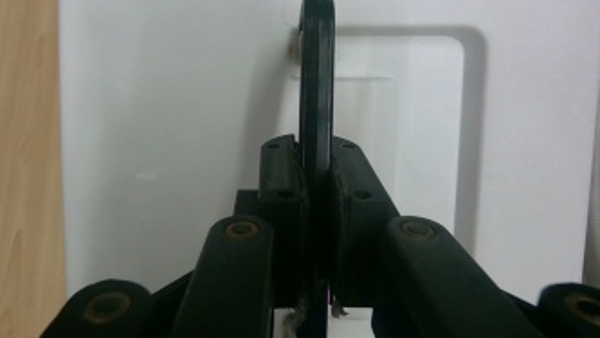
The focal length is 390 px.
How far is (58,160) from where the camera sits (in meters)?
0.33

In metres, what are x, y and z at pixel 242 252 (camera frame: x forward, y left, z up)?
(0.069, 0.010, -0.015)

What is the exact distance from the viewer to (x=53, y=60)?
33.1 cm

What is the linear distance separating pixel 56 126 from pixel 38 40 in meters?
0.08

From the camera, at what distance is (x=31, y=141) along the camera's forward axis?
0.34 metres

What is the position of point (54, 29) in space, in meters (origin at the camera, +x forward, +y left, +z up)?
(0.330, 0.220, 0.125)

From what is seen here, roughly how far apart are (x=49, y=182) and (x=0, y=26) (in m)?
0.15

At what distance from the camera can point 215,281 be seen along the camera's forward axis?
2.42 inches

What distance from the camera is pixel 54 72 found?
0.33 m

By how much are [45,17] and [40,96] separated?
72mm

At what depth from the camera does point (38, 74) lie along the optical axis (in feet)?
1.09

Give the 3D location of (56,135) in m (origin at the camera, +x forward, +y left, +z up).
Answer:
(0.333, 0.219, 0.030)

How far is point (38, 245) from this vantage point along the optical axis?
1.109 ft

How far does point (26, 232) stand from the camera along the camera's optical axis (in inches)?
13.31

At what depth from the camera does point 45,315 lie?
0.34m
